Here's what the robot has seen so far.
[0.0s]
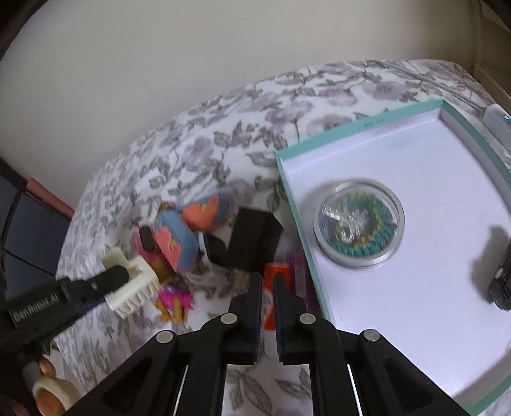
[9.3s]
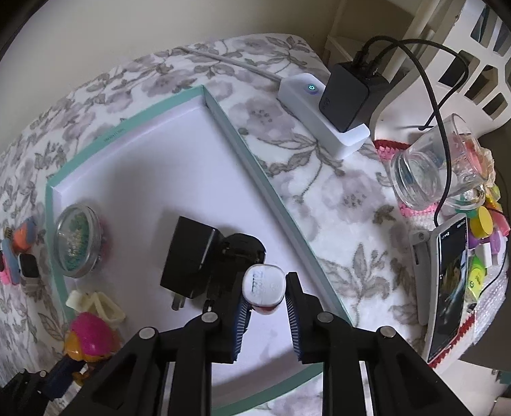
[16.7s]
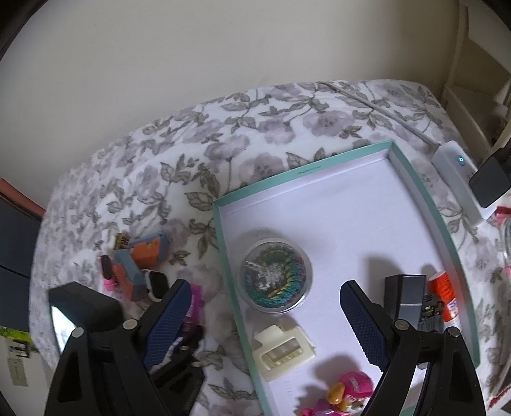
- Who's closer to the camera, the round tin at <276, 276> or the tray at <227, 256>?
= round tin
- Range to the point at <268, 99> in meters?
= 0.334
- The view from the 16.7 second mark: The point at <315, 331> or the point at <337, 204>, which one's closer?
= point at <315, 331>
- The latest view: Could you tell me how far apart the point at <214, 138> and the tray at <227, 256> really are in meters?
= 0.201
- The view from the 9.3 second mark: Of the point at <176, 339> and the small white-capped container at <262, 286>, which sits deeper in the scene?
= small white-capped container at <262, 286>
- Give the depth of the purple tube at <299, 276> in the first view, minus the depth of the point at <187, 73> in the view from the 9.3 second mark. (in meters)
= -0.093
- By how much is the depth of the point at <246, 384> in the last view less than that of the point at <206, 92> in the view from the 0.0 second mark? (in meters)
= 0.256
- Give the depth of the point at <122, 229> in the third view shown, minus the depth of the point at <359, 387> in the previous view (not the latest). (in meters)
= 0.266
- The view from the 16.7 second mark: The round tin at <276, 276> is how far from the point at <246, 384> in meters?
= 0.127
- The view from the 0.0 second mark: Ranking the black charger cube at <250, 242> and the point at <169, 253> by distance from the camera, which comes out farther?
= point at <169, 253>
